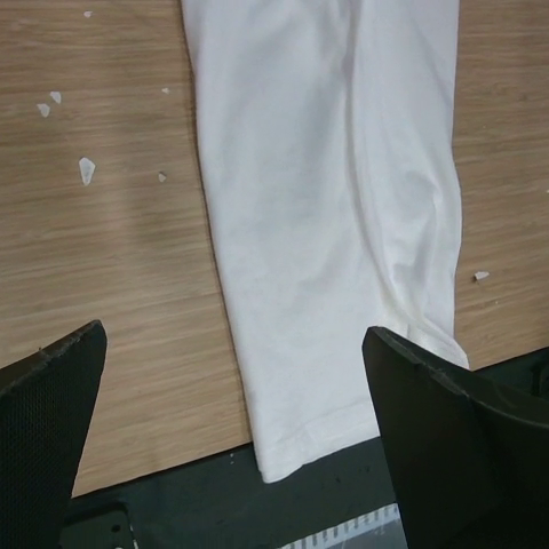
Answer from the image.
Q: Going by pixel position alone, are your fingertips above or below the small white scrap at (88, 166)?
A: below
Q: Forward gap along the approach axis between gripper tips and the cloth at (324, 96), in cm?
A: about 22.3cm
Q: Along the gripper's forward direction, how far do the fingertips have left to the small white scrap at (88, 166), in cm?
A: about 15.0cm
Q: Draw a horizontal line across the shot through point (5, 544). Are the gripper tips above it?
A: yes
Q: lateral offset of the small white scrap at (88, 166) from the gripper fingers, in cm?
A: 9.4cm to the left
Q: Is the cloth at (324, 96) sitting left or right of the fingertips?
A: right
